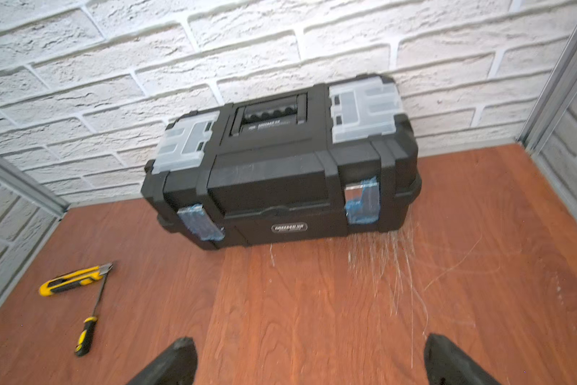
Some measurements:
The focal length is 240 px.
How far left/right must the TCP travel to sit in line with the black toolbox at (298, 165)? left by 2.3 cm
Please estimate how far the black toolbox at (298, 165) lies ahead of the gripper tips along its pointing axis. approximately 24.3 cm
